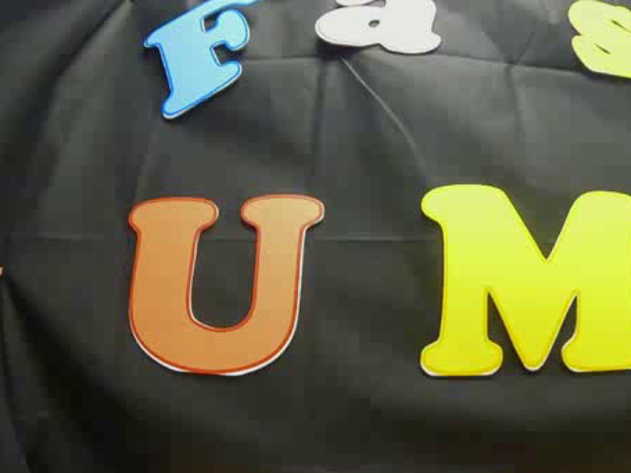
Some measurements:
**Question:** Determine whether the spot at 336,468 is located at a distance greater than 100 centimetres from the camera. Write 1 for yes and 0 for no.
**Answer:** 0

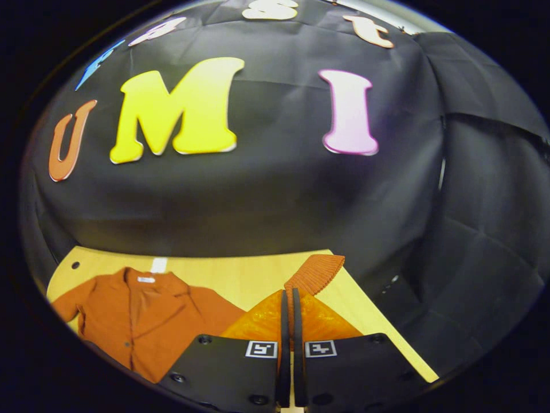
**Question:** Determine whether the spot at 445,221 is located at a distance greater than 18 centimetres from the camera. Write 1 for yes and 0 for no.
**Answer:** 1

